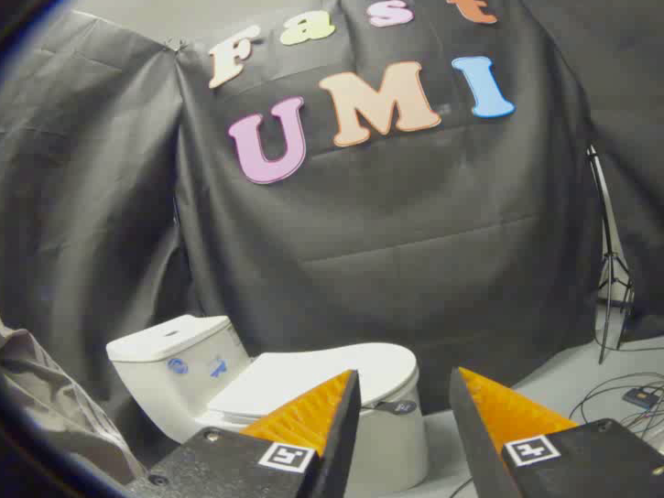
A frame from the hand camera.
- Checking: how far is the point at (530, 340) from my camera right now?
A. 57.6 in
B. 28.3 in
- B
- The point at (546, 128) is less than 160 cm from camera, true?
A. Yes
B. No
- A
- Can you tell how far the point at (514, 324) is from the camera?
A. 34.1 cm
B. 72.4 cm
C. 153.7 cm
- B
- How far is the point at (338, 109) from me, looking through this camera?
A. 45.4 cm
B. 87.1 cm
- B
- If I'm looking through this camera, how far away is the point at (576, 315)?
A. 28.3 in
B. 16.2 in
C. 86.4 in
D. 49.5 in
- A
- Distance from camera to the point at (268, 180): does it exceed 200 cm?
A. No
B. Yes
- A
